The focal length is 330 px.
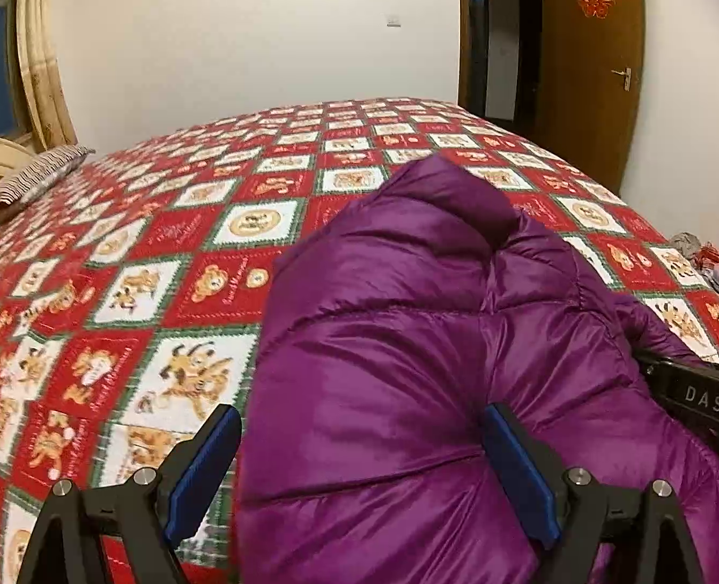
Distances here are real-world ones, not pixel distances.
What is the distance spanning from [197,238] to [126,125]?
6.896 feet

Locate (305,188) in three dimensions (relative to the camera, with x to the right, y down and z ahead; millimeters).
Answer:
(-64, -124, 379)

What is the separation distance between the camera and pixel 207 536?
106 millimetres

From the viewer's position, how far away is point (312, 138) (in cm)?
60.4

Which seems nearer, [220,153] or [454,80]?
[220,153]

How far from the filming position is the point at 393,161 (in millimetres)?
452

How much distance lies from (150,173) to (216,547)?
0.70 metres

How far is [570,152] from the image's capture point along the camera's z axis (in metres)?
1.92

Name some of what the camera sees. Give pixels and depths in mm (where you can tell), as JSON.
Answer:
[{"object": "striped pillow", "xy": [29, 183]}, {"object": "brown door", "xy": [592, 54]}, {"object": "purple puffer jacket", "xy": [410, 333], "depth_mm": 110}]

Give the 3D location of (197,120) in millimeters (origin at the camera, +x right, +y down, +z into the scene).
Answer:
(-1006, -1089, 1688)

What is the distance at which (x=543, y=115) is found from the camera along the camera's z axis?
2.10 m

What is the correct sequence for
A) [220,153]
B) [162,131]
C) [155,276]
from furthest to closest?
[162,131], [220,153], [155,276]

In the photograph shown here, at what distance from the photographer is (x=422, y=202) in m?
0.15

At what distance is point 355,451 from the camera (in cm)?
8.5

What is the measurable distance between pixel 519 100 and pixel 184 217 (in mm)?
4309

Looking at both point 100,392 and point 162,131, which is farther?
point 162,131

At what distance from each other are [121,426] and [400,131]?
0.65 m

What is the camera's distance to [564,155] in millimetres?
1999
